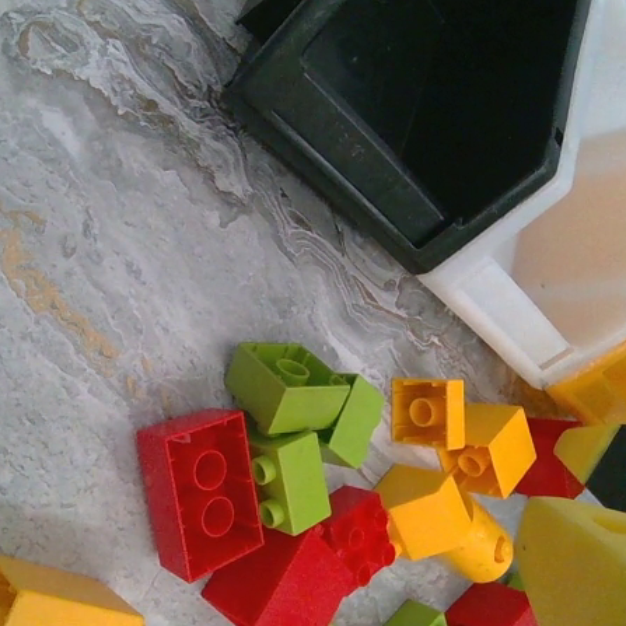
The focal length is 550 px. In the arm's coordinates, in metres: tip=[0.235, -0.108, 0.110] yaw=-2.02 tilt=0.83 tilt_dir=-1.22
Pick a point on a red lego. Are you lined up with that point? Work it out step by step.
Red lego: pixel (193, 457)
Spot straight below the gripper: (49, 461)
Error right in the image ≈ 0.040 m
Error up in the image ≈ 0.000 m
Image right, in the arm's axes = (cos(yaw), sin(yaw)) = (cos(-2.02), sin(-2.02)) = (-0.434, -0.901)
Image up, in the arm's axes = (-sin(yaw), cos(yaw)) = (0.901, -0.434)
Move = error right · image right + error up · image up = 0.040 · (-0.434, -0.901) + 0.000 · (0.901, -0.434) = (-0.017, -0.036) m
New position = tip + move = (0.235, -0.108) + (-0.017, -0.036) = (0.218, -0.144) m
Length of the move = √((-0.017)² + (-0.036)²) = 0.040 m
Lined up (within 0.02 m)? 0.040 ≥ 0.02, so no
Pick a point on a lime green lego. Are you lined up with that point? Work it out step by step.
Lime green lego: pixel (277, 383)
Spot straight below the gripper: (49, 461)
Error right in the image ≈ 0.067 m
Error up in the image ≈ 0.025 m
Image right, in the arm's axes = (cos(yaw), sin(yaw)) = (cos(-2.02), sin(-2.02)) = (-0.434, -0.901)
Image up, in the arm's axes = (-sin(yaw), cos(yaw)) = (0.901, -0.434)
Move = error right · image right + error up · image up = 0.067 · (-0.434, -0.901) + 0.025 · (0.901, -0.434) = (-0.007, -0.071) m
New position = tip + move = (0.235, -0.108) + (-0.007, -0.071) = (0.228, -0.179) m
Length of the move = √((-0.007)² + (-0.071)²) = 0.071 m
Lined up (within 0.02 m)? 0.071 ≥ 0.02, so no
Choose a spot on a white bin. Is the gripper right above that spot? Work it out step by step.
White bin: pixel (560, 279)
Spot straight below the gripper: (49, 461)
Error right in the image ≈ 0.274 m
Error up in the image ≈ 0.083 m
Image right, in the arm's axes = (cos(yaw), sin(yaw)) = (cos(-2.02), sin(-2.02)) = (-0.434, -0.901)
Image up, in the arm's axes = (-sin(yaw), cos(yaw)) = (0.901, -0.434)
Move = error right · image right + error up · image up = 0.274 · (-0.434, -0.901) + 0.083 · (0.901, -0.434) = (-0.044, -0.283) m
New position = tip + move = (0.235, -0.108) + (-0.044, -0.283) = (0.191, -0.391) m
Length of the move = √((-0.044)² + (-0.283)²) = 0.286 m
Lined up (within 0.02 m)? 0.286 ≥ 0.02, so no
